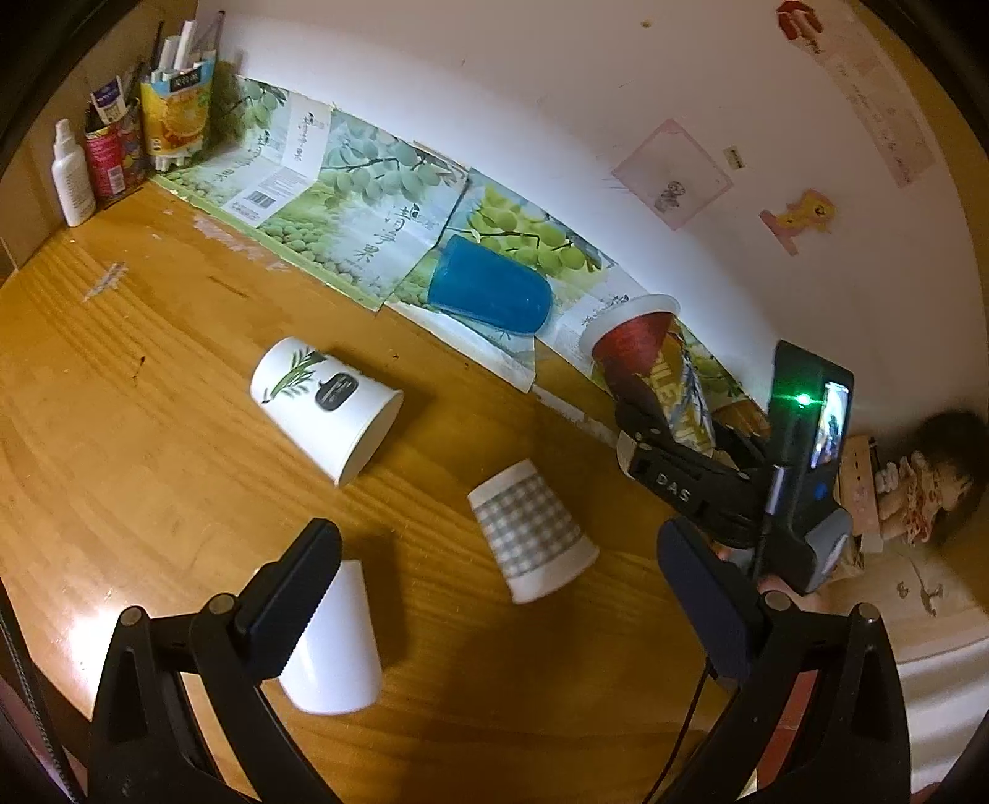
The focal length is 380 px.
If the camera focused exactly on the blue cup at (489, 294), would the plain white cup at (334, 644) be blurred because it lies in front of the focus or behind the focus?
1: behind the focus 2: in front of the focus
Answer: 2: in front of the focus
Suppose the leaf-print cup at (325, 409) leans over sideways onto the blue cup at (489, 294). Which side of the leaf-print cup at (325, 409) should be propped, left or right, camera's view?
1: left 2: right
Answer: 2: right
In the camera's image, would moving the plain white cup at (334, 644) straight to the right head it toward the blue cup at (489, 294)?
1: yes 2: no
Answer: 1: yes
